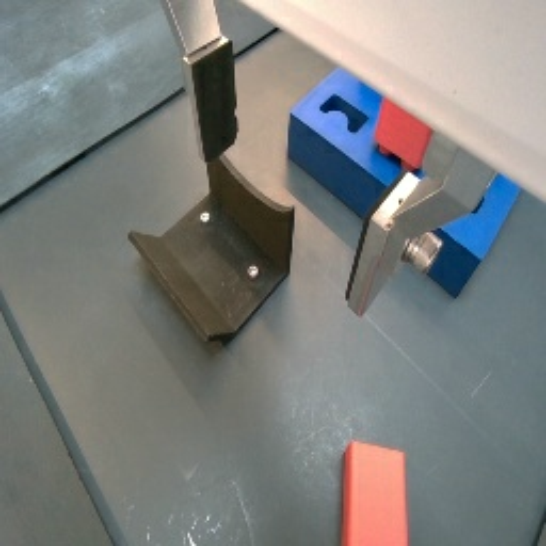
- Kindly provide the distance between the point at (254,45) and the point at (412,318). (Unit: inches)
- 15.9 inches
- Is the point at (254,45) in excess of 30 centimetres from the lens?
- Yep
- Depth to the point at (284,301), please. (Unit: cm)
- 33.1 centimetres
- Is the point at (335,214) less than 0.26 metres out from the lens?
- Nope
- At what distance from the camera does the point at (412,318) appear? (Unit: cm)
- 32.3 centimetres
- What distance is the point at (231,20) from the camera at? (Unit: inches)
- 20.0 inches
